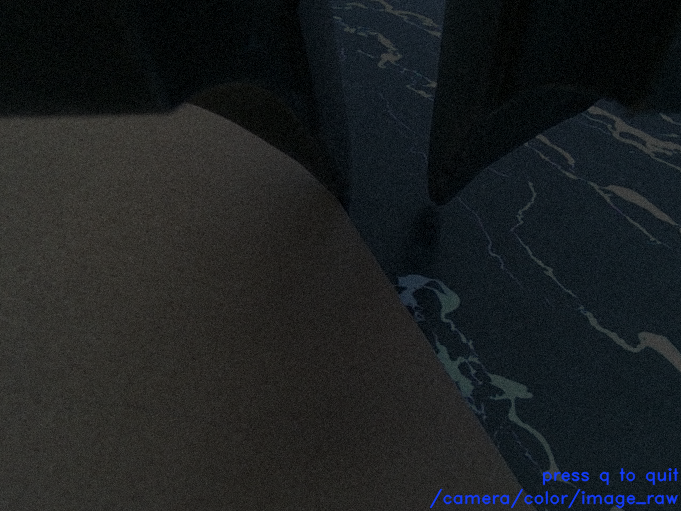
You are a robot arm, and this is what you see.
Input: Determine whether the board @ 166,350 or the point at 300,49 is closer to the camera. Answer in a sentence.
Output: Comparing the board @ 166,350 and the point at 300,49, the smaller distance from the camera belongs to the point at 300,49.
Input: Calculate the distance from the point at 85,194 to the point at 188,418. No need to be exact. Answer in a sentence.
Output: The distance separating the point at 85,194 and the point at 188,418 is roughly 8cm.
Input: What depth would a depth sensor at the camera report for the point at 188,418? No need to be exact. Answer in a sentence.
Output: The estimated depth of the point at 188,418 from the camera is 9cm.
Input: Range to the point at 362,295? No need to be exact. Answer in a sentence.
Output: The distance from the camera to the point at 362,295 is 11cm.
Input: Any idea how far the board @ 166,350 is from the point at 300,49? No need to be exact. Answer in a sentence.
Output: A straight line from the board @ 166,350 to the point at 300,49 would be 7cm long.
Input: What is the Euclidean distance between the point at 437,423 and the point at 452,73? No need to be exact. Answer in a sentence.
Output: The actual distance between the point at 437,423 and the point at 452,73 is close to 7cm.
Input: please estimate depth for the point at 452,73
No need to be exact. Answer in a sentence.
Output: The photo places the point at 452,73 at a depth of 10cm.
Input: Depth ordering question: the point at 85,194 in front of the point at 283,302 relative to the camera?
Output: No
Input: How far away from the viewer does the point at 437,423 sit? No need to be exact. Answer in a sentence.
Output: The estimated depth of the point at 437,423 from the camera is 9cm.
